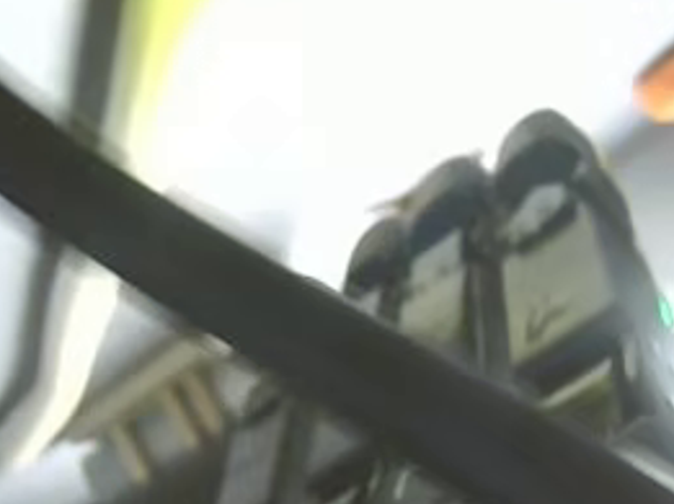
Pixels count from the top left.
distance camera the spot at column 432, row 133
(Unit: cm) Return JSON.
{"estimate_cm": 37.2}
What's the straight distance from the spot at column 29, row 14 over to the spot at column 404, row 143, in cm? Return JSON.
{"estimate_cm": 19.3}
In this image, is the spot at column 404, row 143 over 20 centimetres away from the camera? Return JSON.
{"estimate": true}
